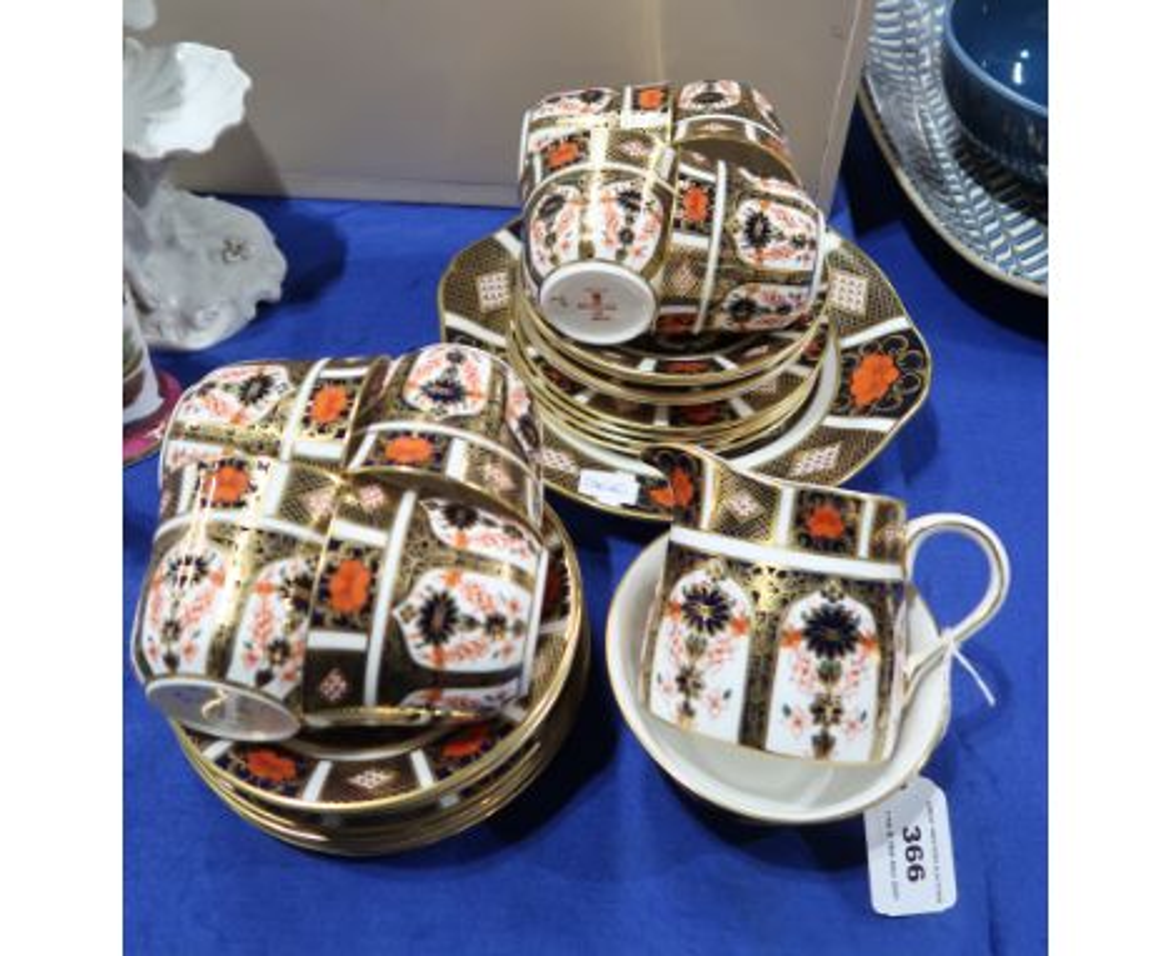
What is the longest measurement of the small paper tag at (x=912, y=852)? Use a full sentence.

In real life, the small paper tag at (x=912, y=852) is about 4.7 centimetres long.

How wide is the small paper tag at (x=912, y=852), so I know how far to open the claw? Use a full sentence.

Width-wise, the small paper tag at (x=912, y=852) comes in at 3.0 centimetres.

